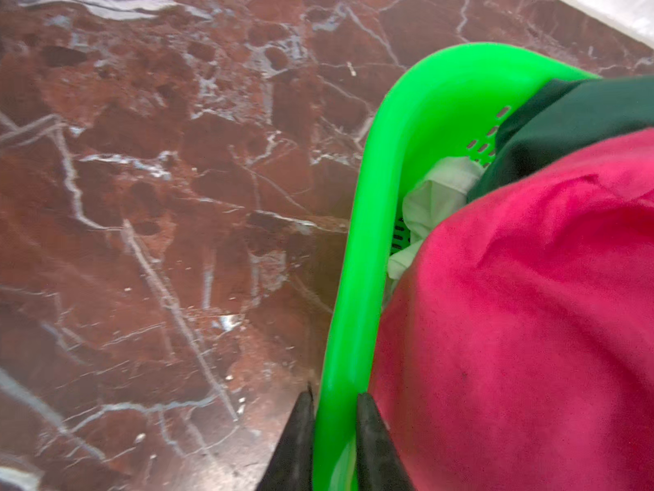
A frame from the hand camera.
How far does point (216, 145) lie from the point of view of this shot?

About 0.199 m

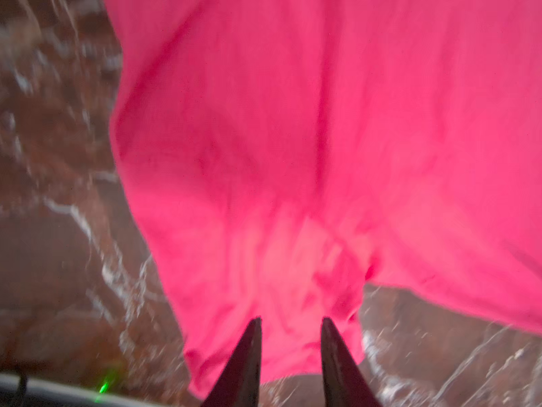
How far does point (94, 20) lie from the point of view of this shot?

About 0.151 m

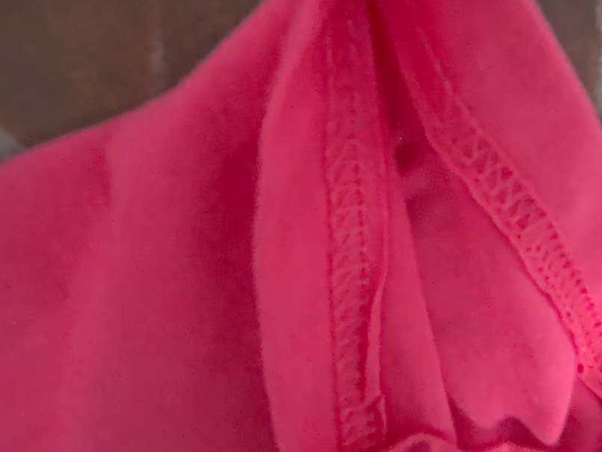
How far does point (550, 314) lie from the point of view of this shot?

About 0.091 m

